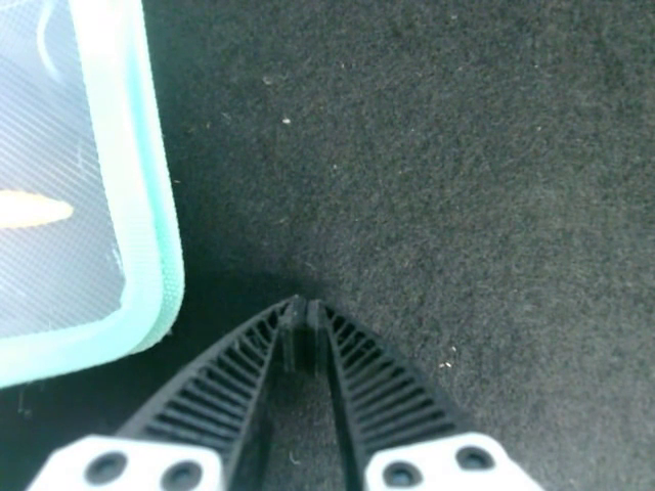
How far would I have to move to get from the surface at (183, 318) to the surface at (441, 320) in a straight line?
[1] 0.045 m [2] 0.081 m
2
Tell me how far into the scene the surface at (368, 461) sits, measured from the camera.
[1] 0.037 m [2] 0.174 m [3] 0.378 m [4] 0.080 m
4
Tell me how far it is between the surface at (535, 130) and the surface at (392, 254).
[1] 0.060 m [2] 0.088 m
1
